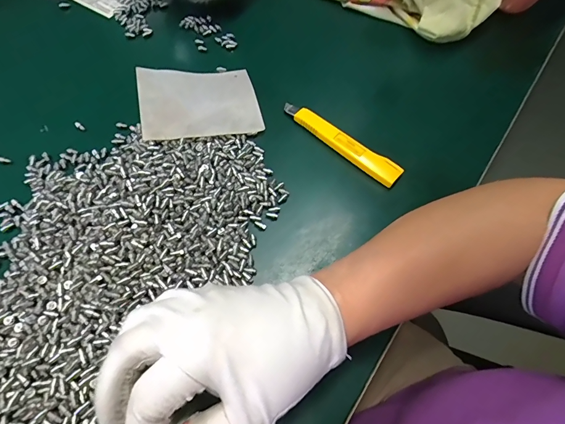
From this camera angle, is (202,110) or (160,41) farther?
(160,41)

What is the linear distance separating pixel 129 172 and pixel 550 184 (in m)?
0.331

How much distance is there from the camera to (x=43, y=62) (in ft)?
1.224

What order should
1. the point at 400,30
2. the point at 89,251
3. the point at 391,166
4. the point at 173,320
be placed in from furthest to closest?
the point at 400,30, the point at 391,166, the point at 89,251, the point at 173,320

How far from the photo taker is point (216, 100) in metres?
0.348

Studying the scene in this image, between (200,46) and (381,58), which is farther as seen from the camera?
(381,58)

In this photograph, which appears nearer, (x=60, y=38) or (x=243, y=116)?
(x=243, y=116)

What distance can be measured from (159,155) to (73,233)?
0.091m

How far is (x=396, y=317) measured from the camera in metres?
0.224

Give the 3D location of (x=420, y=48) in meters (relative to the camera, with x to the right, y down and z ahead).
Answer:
(0.155, -0.182, 0.394)

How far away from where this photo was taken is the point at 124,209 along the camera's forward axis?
0.904ft

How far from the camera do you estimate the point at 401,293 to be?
0.730 feet

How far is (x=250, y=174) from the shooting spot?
12.25 inches

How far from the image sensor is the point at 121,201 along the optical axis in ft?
0.909

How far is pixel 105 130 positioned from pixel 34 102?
8.6 centimetres

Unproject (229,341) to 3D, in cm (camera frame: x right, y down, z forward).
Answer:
(-2.6, 6.3, 17.1)

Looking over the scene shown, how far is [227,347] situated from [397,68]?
370 millimetres

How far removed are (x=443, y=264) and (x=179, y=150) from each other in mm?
229

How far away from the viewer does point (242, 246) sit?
283 mm

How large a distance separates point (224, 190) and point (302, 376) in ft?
0.542

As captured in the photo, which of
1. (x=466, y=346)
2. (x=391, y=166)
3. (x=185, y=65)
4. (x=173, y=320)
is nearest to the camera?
(x=173, y=320)

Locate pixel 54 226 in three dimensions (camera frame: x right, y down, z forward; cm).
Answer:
(-17.7, 1.1, 27.4)

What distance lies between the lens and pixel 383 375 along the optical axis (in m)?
0.408
